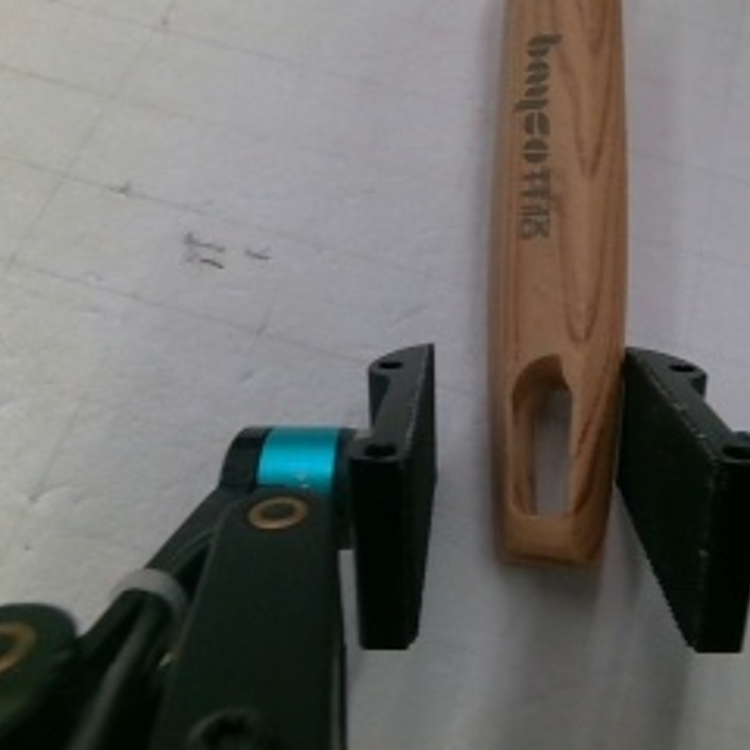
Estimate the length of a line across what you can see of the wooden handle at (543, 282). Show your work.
Real size: about 1.9 cm
Edges: (492, 282), (623, 282)
Size in pixels = 623 - 492 = 131 px
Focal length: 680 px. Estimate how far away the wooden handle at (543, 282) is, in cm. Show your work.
Depth = focal length * real size / size in pixels = 680 * 1.9 / 131 = 9.9 cm
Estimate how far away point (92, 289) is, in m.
0.120
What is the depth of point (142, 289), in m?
0.120
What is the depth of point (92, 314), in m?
0.118
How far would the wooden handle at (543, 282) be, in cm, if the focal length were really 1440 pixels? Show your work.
Depth = focal length * real size / size in pixels = 1440 * 1.9 / 131 = 20.9 cm
